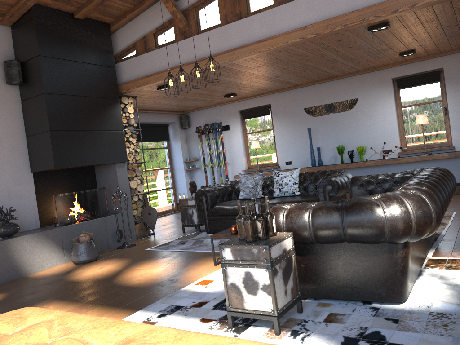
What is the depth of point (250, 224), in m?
2.74
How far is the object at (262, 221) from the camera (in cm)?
280.1
